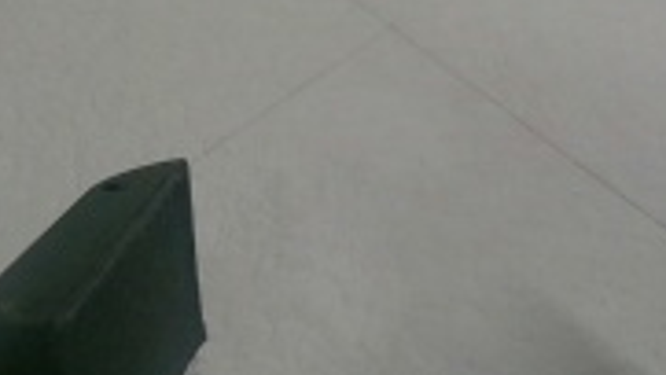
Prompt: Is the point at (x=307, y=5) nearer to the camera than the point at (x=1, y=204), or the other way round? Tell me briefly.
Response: Going with the point at (x=1, y=204).

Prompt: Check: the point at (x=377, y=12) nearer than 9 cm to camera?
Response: No.

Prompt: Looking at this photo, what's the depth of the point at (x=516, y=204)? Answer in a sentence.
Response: The point at (x=516, y=204) sits about 14.4 cm away.

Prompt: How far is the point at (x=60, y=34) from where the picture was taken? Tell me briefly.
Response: Estimated at 17.4 cm.

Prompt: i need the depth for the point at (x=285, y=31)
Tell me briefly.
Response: Approximately 17.2 cm.

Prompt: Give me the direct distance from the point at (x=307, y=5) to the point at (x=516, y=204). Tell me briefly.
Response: 6.6 cm

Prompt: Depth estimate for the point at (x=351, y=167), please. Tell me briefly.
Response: 15.0 cm.

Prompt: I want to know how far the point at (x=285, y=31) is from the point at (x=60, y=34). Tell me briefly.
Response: Around 4.8 cm.

